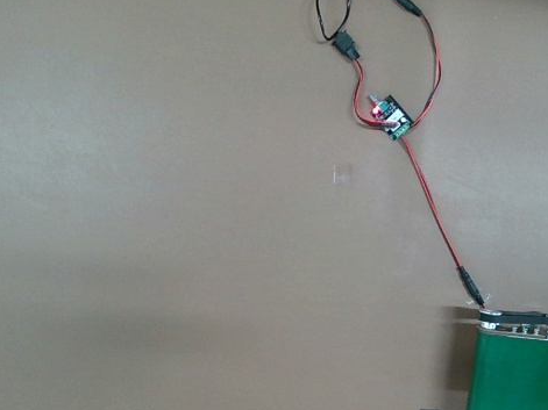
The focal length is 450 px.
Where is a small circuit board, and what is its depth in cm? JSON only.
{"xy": [386, 110], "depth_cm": 58.0}
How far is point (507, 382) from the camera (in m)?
0.558
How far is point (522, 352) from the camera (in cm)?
55.5
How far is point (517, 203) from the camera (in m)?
0.608
